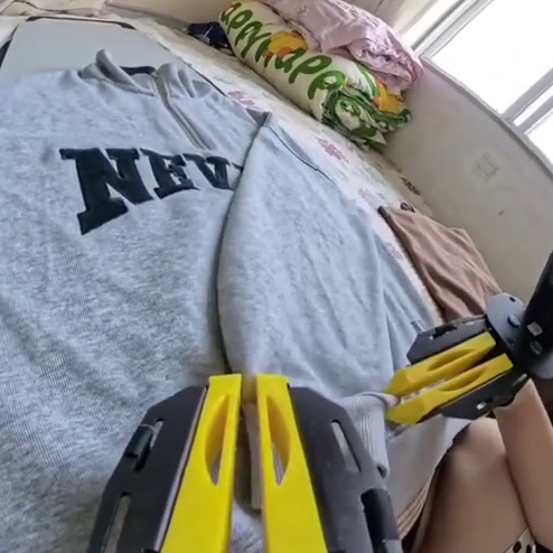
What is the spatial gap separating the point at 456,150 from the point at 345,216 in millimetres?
1310

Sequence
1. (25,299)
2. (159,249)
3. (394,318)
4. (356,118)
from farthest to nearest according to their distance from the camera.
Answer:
(356,118)
(394,318)
(159,249)
(25,299)

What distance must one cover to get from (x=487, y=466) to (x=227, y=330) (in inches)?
16.73

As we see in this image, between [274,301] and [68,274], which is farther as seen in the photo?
[274,301]

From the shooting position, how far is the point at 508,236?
1.265m

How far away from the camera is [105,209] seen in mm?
258

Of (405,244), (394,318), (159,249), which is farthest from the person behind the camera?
(405,244)

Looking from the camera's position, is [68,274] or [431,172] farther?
[431,172]

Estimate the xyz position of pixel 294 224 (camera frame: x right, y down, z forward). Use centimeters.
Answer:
(2.3, -6.7, 40.7)

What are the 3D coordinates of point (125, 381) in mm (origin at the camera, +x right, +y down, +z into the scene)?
(-94, 61, 173)

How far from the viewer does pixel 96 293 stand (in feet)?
0.662

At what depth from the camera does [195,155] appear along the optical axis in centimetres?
39.8

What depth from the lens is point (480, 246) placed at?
4.464ft

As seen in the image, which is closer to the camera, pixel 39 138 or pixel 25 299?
pixel 25 299

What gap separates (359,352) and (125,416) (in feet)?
0.772

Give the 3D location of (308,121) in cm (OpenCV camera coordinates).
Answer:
(12.4, -59.1, 115.5)

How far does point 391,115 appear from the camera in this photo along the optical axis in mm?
1498

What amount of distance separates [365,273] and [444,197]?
1335 millimetres

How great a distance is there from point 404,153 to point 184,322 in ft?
5.713

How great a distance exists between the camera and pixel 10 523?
84 mm

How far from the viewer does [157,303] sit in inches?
8.70

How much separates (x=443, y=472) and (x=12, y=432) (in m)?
0.511

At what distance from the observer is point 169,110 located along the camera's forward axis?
0.478 metres
